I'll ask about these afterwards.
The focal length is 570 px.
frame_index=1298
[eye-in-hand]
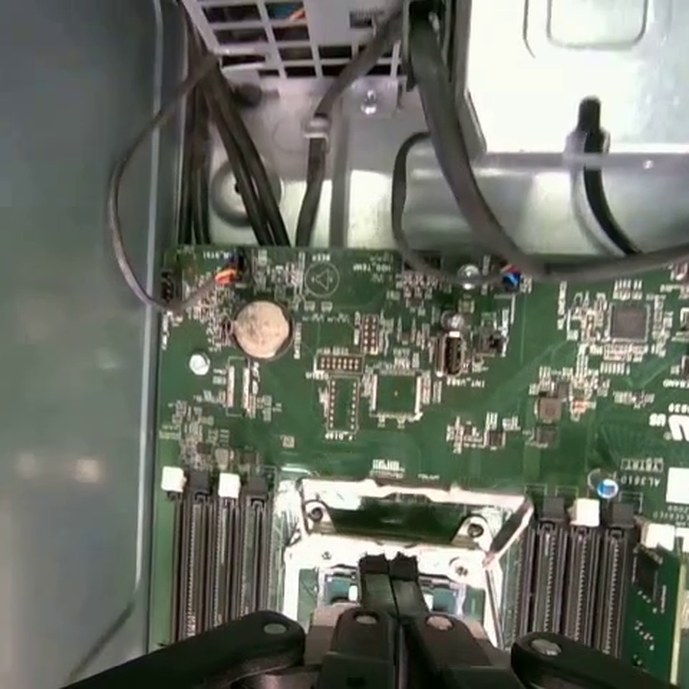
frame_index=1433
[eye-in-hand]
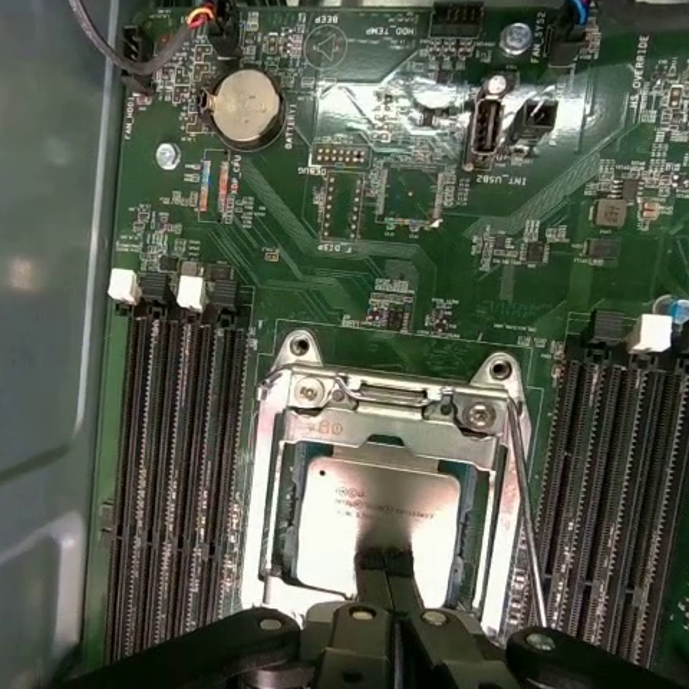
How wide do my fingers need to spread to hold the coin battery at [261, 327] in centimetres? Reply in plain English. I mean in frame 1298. Around 2.1 cm, I'd say.
